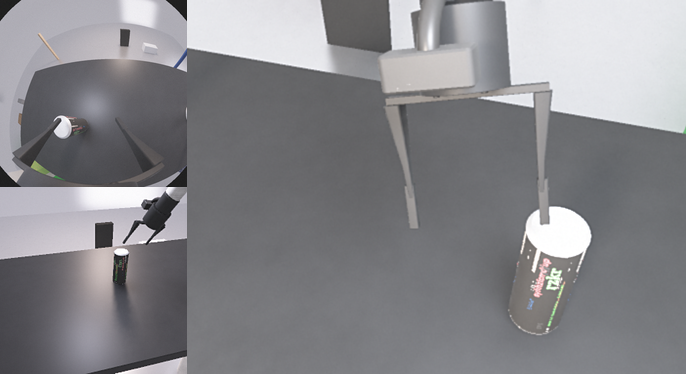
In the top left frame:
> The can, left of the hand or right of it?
left
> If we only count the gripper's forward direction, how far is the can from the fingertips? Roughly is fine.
13 mm
